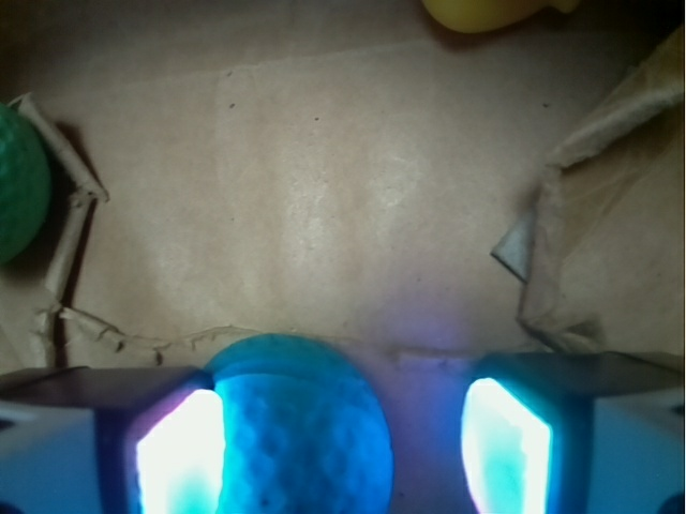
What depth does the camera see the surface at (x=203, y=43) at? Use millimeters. 80 mm
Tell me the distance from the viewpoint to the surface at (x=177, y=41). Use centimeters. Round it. 8 cm
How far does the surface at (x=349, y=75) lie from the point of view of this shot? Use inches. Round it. 3 in
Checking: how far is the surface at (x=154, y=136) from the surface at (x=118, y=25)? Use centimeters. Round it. 3 cm
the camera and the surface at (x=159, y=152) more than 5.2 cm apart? Yes
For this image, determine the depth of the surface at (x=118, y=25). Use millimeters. 81 mm
